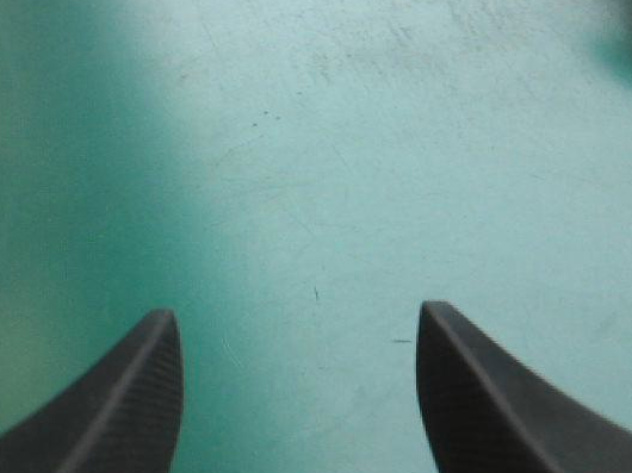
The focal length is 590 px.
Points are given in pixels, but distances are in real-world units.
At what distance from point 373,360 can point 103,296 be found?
0.500ft

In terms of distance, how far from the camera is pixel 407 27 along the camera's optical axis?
45.2 centimetres

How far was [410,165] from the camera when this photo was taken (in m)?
0.371

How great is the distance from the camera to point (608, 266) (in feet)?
1.056

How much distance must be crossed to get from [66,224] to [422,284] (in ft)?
0.711

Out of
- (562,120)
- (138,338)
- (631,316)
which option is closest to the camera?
(138,338)

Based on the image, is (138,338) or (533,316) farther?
(533,316)

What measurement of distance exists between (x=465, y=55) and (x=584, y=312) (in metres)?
0.210

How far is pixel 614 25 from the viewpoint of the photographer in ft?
1.432

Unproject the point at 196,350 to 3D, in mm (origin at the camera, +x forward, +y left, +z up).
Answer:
(307, 62, -59)

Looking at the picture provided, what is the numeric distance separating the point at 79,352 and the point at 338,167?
18.4cm

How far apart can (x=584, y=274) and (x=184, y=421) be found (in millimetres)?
217

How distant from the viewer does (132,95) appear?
42.6 cm

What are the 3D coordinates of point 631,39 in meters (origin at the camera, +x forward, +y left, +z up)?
(0.425, -0.225, 0.141)

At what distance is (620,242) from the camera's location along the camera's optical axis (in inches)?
12.99

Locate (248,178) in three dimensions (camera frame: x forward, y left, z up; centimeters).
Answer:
(37.3, 4.3, 3.7)

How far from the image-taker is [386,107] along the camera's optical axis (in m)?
0.402

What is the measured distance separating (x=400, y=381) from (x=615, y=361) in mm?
102

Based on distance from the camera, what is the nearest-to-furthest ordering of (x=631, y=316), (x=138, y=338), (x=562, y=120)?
(x=138, y=338) → (x=631, y=316) → (x=562, y=120)

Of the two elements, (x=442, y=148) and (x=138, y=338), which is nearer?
(x=138, y=338)

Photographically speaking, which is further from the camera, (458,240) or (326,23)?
(326,23)

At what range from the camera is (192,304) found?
323 mm

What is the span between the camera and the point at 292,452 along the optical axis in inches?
10.89
